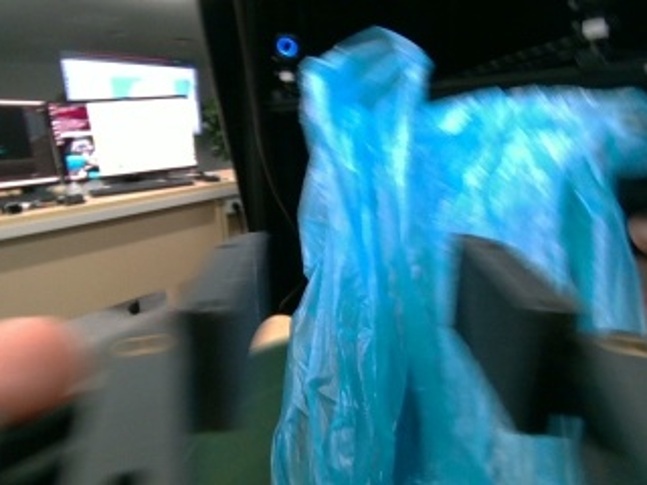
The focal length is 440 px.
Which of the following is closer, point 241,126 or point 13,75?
point 241,126

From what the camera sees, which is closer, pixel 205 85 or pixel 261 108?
pixel 261 108

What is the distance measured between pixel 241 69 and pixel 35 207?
908 mm

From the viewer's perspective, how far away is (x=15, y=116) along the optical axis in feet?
5.886

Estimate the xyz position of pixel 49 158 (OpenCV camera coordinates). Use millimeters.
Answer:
(-1215, -372, 1920)

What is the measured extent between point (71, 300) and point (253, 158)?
862 mm

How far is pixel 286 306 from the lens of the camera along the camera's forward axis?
180.1 centimetres

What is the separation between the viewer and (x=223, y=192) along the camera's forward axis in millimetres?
2067

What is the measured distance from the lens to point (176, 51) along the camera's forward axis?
650.8 centimetres

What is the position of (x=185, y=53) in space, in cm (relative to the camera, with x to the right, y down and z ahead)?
(-208.3, -284.2, 654.5)

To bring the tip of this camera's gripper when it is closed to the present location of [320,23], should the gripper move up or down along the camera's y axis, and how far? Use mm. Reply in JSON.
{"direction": "up", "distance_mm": 747}

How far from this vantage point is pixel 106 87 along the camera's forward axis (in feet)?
16.510

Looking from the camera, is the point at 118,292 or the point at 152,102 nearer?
the point at 118,292

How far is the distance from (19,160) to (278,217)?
1135mm

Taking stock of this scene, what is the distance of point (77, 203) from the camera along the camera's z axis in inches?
65.75

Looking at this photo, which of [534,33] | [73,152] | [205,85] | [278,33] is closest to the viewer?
[534,33]

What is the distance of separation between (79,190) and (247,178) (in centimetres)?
75.6

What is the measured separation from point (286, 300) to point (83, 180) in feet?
3.678

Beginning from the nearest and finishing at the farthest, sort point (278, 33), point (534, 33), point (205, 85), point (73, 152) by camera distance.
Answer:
1. point (534, 33)
2. point (278, 33)
3. point (73, 152)
4. point (205, 85)

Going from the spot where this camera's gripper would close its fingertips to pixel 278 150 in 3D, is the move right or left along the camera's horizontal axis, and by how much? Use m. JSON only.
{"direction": "left", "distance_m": 0.178}

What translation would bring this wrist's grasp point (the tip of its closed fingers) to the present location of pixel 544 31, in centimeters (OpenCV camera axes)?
(54.0, -53.2, 97.1)

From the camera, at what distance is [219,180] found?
216.1cm

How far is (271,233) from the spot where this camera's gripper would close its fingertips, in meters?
1.612

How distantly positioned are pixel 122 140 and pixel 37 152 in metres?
0.363

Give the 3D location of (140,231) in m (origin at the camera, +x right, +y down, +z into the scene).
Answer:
(-0.755, -0.046, 1.799)

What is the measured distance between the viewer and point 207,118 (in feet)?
19.280

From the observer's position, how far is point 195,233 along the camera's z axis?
2.018m
